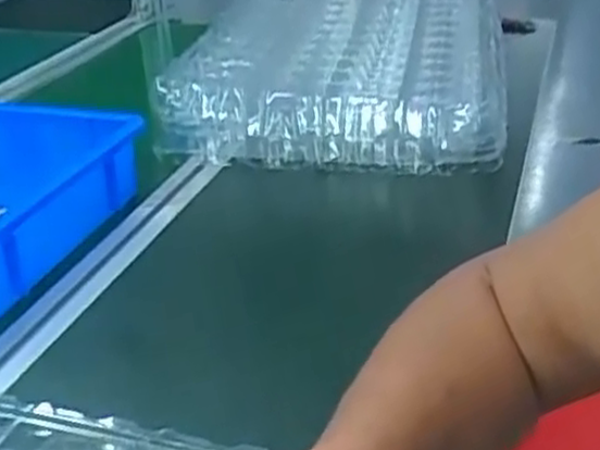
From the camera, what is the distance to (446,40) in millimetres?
1035

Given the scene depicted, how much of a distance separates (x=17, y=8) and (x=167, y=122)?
77.5 cm

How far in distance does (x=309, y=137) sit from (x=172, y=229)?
17.0 centimetres

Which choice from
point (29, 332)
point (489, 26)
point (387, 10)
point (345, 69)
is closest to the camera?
point (29, 332)

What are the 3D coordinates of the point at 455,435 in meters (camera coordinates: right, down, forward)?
(0.065, 0.088, 0.345)

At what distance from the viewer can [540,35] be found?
3.997 feet

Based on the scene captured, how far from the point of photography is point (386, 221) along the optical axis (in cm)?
79.5

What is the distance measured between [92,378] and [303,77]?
397mm

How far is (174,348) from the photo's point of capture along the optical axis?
2.405 ft

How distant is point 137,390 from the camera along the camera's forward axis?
27.47 inches

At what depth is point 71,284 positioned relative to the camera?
665 mm

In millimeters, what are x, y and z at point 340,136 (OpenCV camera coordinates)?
(40, -87, 805)

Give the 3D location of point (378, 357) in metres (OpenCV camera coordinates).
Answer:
(0.036, 0.060, 0.373)

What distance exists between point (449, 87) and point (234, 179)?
0.26 metres

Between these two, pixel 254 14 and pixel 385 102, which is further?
pixel 254 14

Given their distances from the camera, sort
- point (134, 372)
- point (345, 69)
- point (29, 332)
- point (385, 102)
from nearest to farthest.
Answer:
point (29, 332) → point (134, 372) → point (385, 102) → point (345, 69)

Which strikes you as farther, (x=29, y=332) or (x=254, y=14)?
(x=254, y=14)

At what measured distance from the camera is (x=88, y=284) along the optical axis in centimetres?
67.3

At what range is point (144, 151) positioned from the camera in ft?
2.70

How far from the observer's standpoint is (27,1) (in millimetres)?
1459

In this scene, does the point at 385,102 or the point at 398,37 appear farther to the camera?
the point at 398,37

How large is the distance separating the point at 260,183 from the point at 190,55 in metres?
0.17

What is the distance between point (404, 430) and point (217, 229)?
0.48 m
